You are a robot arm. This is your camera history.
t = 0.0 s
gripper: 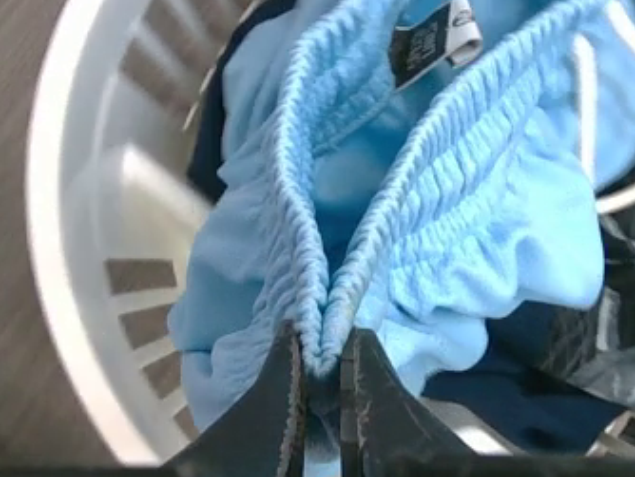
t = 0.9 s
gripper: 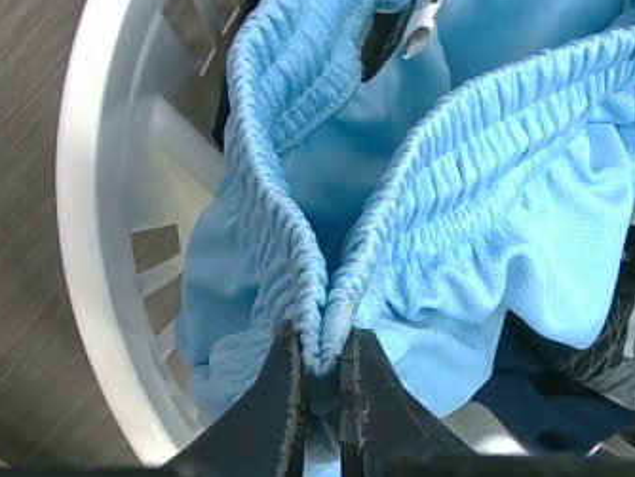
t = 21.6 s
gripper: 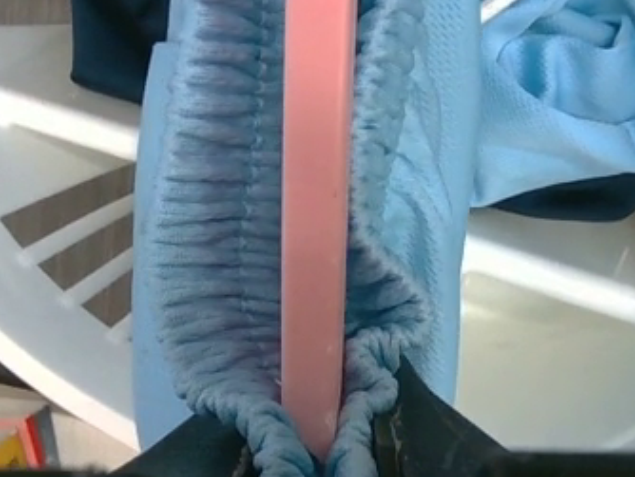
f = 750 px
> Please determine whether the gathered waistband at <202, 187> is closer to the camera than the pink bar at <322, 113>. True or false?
False.
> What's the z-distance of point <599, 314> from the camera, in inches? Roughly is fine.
11
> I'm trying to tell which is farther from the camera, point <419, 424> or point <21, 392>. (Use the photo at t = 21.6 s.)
point <21, 392>
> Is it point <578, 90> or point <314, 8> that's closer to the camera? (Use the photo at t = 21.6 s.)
point <314, 8>
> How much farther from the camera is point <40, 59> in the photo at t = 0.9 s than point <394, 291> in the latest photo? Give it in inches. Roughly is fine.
10
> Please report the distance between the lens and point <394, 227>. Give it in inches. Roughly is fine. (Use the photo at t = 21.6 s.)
5
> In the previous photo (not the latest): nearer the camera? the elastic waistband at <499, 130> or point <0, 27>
elastic waistband at <499, 130>
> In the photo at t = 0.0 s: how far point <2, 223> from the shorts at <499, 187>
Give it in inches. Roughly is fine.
12
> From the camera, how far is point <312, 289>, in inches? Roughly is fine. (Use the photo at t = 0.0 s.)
5
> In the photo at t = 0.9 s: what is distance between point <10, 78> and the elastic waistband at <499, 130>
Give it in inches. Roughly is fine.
10
